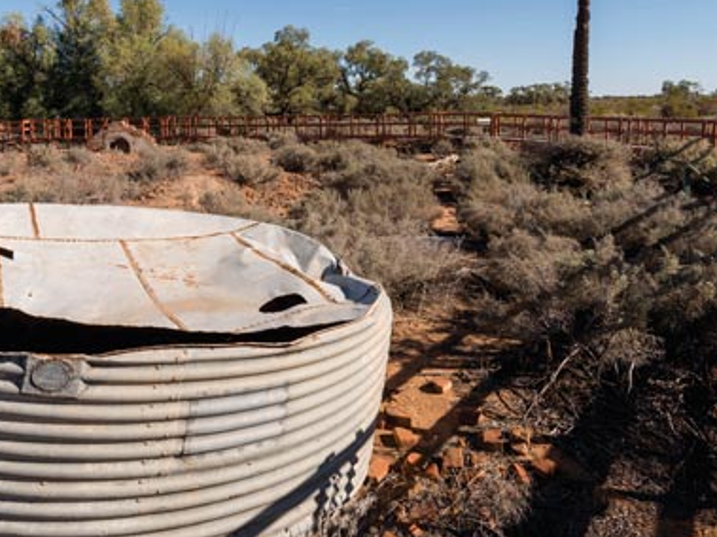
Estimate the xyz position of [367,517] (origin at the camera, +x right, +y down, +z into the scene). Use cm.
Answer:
(5, 140, 428)

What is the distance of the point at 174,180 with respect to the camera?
16.9 metres

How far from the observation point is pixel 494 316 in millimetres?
7551

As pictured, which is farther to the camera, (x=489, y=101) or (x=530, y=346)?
(x=489, y=101)

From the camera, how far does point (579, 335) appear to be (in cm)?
666

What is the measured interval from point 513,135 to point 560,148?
6560 millimetres

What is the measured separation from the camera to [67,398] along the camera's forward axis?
10.1 feet

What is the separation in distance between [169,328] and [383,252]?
17.1 feet

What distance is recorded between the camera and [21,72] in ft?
126

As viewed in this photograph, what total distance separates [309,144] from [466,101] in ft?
87.3

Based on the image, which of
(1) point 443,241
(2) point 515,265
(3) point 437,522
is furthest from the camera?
(1) point 443,241

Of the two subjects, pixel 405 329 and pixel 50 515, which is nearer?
pixel 50 515

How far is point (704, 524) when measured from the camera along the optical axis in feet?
14.1

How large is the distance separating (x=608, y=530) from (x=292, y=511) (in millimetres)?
1776

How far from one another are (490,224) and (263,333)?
8369 millimetres

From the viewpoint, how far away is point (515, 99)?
68.8m

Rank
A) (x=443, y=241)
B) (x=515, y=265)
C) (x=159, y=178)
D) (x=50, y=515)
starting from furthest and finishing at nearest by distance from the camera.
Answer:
(x=159, y=178)
(x=443, y=241)
(x=515, y=265)
(x=50, y=515)

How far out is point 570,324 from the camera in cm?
676

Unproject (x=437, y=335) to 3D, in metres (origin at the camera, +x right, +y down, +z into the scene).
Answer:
(0.75, 0.65, 7.37)

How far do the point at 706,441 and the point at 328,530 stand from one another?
267cm

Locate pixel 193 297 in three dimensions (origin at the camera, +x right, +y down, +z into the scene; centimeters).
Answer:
(-107, 19, 494)

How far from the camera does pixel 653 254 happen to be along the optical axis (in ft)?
31.4
